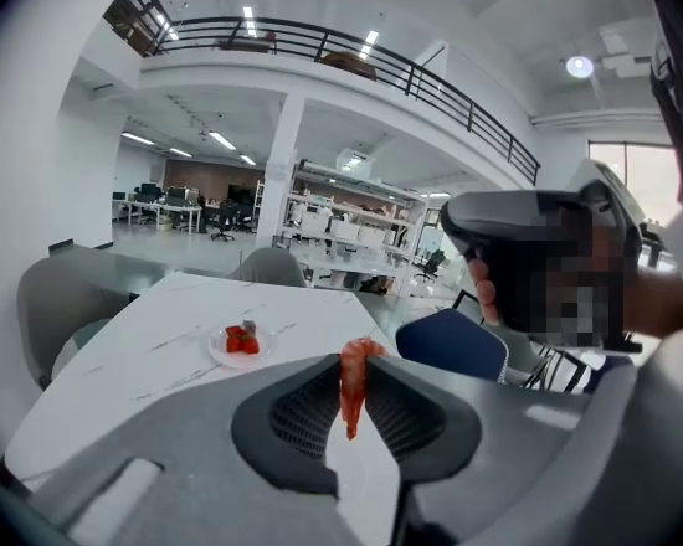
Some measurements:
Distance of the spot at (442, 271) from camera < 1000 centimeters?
Yes.
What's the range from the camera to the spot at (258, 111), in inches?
~97.5 inches.
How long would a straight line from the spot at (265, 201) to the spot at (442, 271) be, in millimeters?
~5542 millimeters.
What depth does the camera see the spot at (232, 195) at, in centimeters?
~579.7 centimeters.
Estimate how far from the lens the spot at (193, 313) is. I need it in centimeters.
~40.5 centimeters.
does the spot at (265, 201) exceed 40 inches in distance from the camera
Yes.
